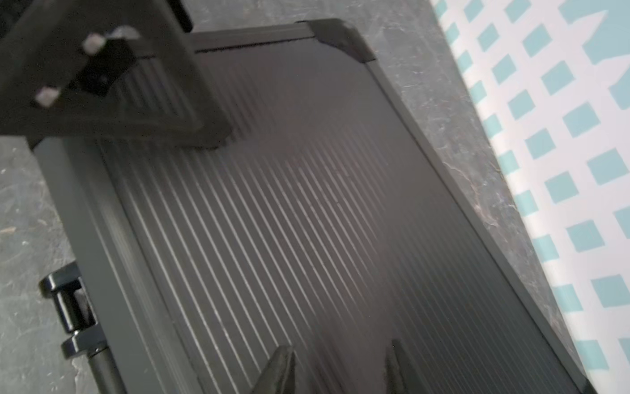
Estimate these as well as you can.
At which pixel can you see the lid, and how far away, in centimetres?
308,194, 16.0 cm

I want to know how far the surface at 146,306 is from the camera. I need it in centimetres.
11.4

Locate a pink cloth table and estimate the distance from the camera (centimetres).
not in view

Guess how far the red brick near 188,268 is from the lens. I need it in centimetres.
no red brick in this image

